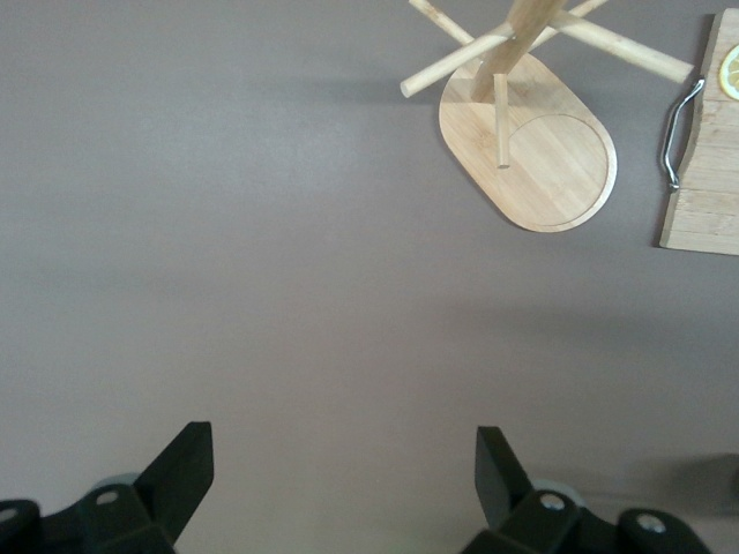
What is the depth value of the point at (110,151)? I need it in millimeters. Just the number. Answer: 544
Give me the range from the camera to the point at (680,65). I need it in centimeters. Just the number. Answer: 22.5
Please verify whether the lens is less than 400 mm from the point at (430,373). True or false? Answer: False.
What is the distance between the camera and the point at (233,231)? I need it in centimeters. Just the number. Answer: 55.0
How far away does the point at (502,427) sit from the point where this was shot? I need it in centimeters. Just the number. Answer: 57.0
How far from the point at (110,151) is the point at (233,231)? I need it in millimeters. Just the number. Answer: 180
